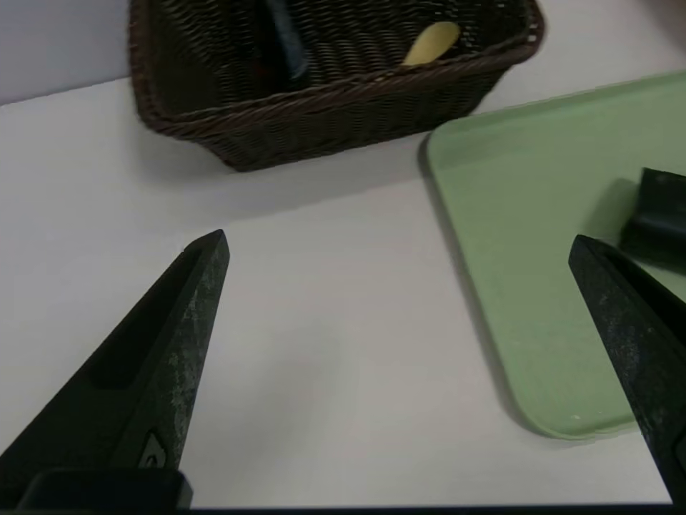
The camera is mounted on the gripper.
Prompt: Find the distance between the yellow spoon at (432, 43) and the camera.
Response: 42.9 cm.

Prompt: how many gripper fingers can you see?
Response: there are two gripper fingers.

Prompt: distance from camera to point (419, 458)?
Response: 29.1 cm.

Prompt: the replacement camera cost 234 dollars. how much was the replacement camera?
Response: it cost 234 dollars.

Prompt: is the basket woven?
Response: yes, it is

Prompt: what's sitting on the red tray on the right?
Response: the tray is actually green, and there's a black object on it.

